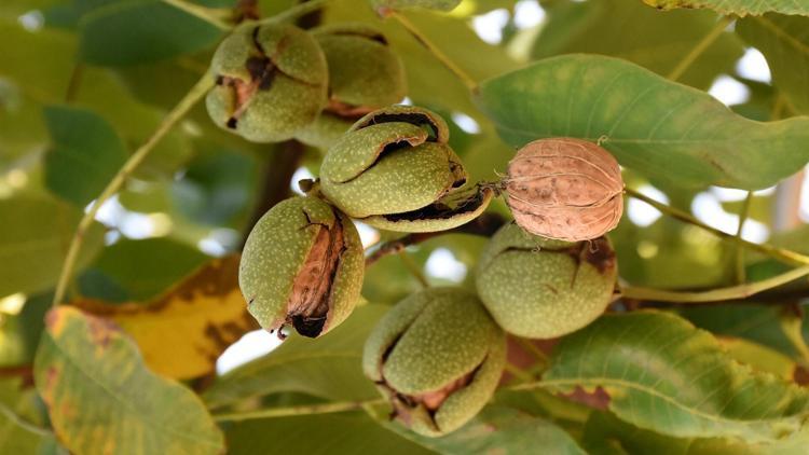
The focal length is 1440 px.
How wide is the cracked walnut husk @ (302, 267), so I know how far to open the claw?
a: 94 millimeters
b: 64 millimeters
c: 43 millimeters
c
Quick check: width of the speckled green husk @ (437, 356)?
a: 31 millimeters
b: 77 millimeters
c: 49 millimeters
c
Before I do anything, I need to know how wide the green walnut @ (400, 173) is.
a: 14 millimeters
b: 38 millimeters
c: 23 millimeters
b
